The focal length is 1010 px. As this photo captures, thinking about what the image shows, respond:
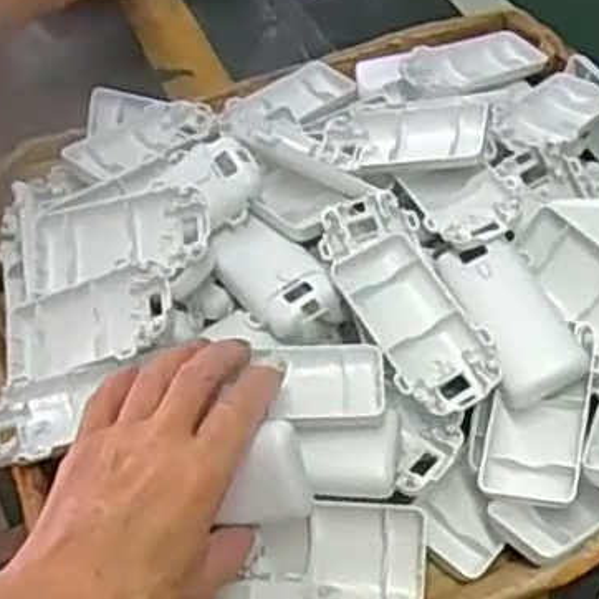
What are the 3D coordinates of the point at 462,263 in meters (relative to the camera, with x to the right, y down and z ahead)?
(0.085, -0.018, 0.518)

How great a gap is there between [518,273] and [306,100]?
0.233 metres

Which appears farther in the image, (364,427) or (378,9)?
(378,9)

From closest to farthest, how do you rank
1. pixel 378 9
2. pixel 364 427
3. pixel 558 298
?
pixel 364 427 → pixel 558 298 → pixel 378 9

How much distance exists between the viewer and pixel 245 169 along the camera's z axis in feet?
1.763

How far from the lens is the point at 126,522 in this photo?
392mm

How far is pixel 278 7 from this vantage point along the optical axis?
83.3 centimetres

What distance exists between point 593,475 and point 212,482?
6.84 inches

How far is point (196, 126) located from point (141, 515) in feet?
1.056

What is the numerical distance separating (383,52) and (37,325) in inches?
12.23

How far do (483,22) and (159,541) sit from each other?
443 millimetres

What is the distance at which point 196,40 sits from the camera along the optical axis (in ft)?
2.629

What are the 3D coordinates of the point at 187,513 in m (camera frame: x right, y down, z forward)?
(-0.042, 0.082, 0.400)

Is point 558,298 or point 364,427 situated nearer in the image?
point 364,427

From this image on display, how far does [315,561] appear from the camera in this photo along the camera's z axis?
474 mm

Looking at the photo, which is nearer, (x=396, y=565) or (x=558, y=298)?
(x=396, y=565)

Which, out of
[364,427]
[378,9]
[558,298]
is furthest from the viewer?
[378,9]

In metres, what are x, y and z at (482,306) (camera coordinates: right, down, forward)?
(0.090, 0.004, 0.490)

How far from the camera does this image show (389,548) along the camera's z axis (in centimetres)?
46.9

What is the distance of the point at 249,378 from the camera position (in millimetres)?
448

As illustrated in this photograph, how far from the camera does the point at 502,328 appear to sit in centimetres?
48.3

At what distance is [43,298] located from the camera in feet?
1.740

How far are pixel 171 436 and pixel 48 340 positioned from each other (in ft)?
0.463
